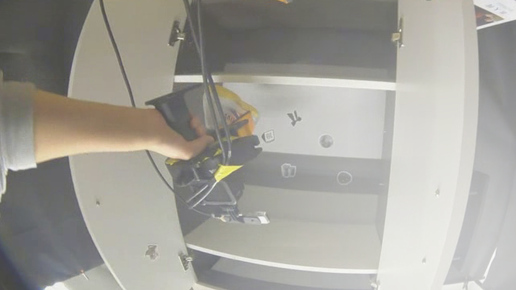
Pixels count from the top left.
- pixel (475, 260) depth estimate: 28.3 inches
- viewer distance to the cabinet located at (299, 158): 29.2 inches
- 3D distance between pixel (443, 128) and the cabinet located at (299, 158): 21.7 inches
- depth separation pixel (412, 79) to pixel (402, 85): 2.0 inches
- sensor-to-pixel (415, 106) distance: 11.3 inches
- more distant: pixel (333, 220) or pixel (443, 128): pixel (333, 220)
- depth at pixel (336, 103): 27.0 inches
